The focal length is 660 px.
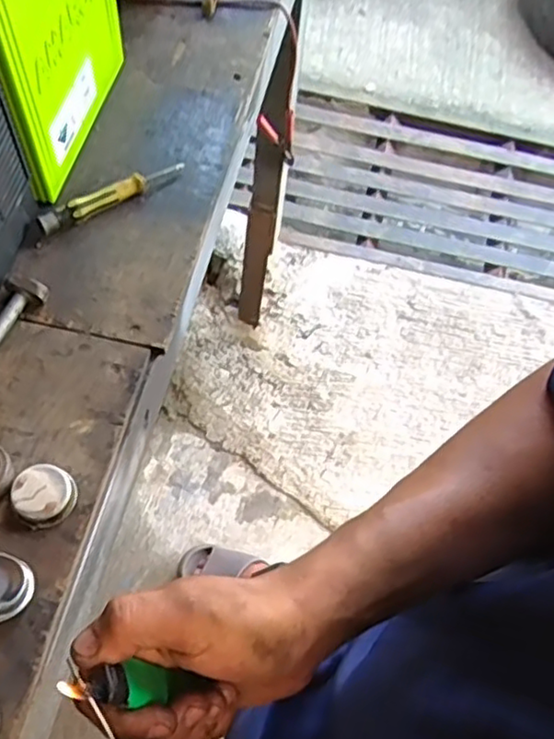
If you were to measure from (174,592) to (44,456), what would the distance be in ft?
0.773

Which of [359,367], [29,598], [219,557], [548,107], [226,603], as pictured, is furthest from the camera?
[548,107]

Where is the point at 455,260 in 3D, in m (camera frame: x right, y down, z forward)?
(0.432, -0.256, 1.714)

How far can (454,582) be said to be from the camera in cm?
35.6

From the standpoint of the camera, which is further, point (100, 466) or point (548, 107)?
point (548, 107)

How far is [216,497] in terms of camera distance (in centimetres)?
149.9

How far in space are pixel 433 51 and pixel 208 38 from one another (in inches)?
63.17

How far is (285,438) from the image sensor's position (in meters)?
1.534

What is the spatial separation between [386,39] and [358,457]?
4.203 feet

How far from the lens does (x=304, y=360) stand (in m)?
1.559

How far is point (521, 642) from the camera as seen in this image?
0.275 metres

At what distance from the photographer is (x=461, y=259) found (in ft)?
5.634

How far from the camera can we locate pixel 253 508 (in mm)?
1493

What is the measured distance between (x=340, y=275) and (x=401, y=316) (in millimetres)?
172

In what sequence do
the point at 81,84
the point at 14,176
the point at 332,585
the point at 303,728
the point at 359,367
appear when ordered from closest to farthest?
the point at 332,585 → the point at 303,728 → the point at 14,176 → the point at 81,84 → the point at 359,367

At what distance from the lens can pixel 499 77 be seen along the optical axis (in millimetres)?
2119

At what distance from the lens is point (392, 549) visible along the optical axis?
0.330m

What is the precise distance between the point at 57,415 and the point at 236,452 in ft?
3.546

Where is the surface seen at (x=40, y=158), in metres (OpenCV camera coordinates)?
(-0.193, -0.168, 0.551)

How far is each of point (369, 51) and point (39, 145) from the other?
5.574 feet

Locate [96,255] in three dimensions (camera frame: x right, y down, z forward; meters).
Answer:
(-0.153, -0.092, 0.563)

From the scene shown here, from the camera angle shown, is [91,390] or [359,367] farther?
[359,367]

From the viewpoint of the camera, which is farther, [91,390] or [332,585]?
[91,390]
